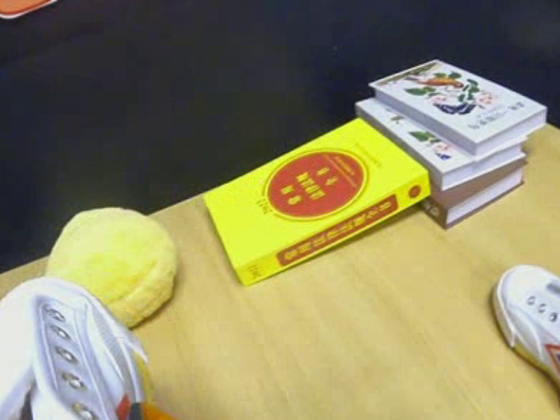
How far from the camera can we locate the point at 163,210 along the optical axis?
0.73 m

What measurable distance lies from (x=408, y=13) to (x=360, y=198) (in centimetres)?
47.3

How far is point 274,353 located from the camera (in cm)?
47.3

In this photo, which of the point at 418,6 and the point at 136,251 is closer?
the point at 136,251

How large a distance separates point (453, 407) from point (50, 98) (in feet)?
2.31

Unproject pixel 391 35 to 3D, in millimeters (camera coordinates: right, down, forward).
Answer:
(226, -352, 794)

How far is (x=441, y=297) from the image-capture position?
1.644ft

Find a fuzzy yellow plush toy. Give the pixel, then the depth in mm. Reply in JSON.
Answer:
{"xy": [115, 263], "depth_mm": 470}

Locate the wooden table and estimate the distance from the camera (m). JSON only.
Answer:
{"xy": [377, 382], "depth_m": 0.428}

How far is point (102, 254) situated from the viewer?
46.9cm

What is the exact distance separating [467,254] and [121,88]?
1.834ft

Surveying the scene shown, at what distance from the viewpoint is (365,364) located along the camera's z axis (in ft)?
1.47

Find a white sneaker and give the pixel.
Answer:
(47,374)

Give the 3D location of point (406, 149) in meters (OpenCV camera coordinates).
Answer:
(0.184, -0.094, 0.651)

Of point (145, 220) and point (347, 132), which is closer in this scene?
point (145, 220)

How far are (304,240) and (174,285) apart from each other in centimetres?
17.5

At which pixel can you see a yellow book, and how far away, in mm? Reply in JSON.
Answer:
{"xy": [317, 198], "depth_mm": 593}

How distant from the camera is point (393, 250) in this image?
0.58m

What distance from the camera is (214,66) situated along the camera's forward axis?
27.75 inches

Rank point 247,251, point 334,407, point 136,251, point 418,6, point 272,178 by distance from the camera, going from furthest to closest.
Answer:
point 418,6
point 272,178
point 247,251
point 136,251
point 334,407

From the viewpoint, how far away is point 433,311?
19.23 inches
